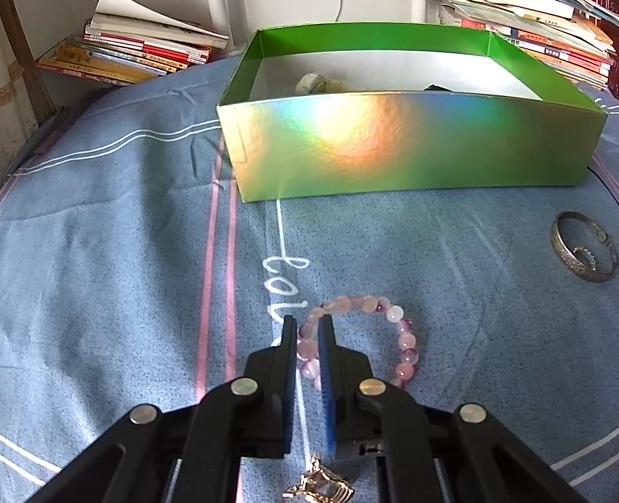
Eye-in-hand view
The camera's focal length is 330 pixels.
How far is the spot at pixel (471, 401) from me, looking through this camera? Answer in centimetres. Answer in a sentence.
It's roughly 12.4 centimeters from the lens.
What's the camera depth reading for the spot at pixel (358, 339)? Answer in centimetres. Tell me briefly.
Close to 15.2 centimeters.
Determine whether the spot at pixel (121, 208) is positioned at a distance of less than 50 centimeters from the camera. Write 1 for yes and 0 for no.
1
